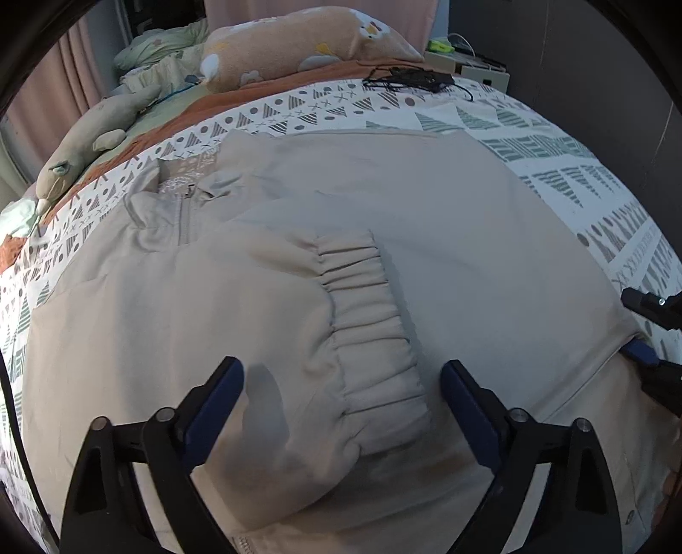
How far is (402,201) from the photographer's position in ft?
0.630

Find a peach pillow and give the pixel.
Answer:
(307,47)

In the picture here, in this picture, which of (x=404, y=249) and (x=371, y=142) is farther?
(x=371, y=142)

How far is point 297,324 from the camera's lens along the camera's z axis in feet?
0.405

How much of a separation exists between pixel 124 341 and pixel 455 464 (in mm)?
226

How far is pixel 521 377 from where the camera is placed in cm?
11.1

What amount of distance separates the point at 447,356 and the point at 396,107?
1.172 ft

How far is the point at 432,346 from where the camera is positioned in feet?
0.417

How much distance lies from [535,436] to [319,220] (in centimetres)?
17.9

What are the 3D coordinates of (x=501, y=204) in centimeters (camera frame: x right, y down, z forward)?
(13.6, -7.1, 18.1)

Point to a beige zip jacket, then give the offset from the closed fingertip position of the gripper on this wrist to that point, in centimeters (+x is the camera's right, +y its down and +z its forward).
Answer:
[469, 239], offset (9.1, -7.0, 3.3)

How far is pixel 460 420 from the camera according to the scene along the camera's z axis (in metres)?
0.085

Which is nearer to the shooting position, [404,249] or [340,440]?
[340,440]

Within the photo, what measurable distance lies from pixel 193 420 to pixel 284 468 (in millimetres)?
50

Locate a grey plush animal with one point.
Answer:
(90, 137)

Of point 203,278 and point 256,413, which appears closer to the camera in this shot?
point 256,413

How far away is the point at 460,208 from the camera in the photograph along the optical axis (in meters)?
0.182

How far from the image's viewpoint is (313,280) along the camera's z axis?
0.443ft

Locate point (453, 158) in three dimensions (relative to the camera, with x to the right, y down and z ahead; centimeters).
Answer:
(11.7, -13.4, 22.5)

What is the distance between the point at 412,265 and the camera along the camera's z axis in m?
0.155
